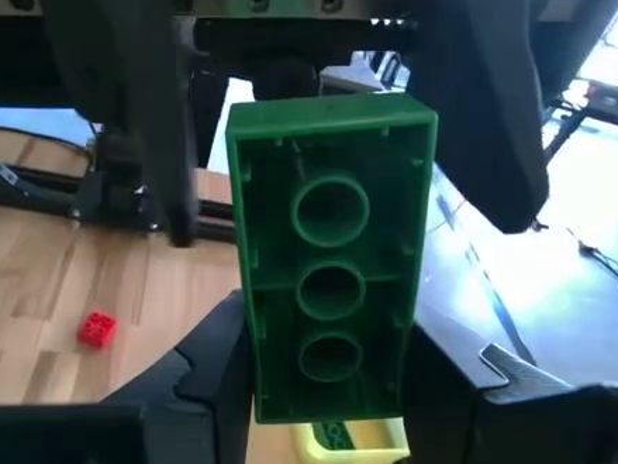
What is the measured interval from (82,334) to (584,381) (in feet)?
7.417

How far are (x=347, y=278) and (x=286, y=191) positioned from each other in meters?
0.021

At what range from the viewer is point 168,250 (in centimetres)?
66.7

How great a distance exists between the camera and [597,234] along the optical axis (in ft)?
10.804

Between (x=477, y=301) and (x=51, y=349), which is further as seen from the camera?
(x=477, y=301)

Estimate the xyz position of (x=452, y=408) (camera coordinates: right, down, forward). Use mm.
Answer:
(21, 26, 69)

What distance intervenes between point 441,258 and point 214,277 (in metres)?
2.001

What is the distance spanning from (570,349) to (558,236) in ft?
3.712

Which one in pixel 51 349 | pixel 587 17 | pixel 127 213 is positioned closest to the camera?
pixel 587 17

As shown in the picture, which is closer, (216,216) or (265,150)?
(265,150)

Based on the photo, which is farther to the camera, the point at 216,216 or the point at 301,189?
the point at 216,216

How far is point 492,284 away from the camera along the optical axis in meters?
2.468

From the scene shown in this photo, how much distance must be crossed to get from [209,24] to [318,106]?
6.9 cm

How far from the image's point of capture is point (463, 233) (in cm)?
276.7

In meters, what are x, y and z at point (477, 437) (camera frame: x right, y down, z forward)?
(0.023, 0.028, 0.063)

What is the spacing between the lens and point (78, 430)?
0.034 m

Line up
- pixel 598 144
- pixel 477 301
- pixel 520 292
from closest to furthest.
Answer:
pixel 477 301 < pixel 520 292 < pixel 598 144

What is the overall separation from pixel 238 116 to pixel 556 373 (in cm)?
238.8

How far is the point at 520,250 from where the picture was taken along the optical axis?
9.363 ft

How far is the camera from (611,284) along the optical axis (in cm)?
289.0

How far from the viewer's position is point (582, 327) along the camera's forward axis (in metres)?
2.426

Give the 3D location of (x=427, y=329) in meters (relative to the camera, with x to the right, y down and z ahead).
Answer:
(0.021, 0.017, 0.084)

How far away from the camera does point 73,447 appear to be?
0.114 ft
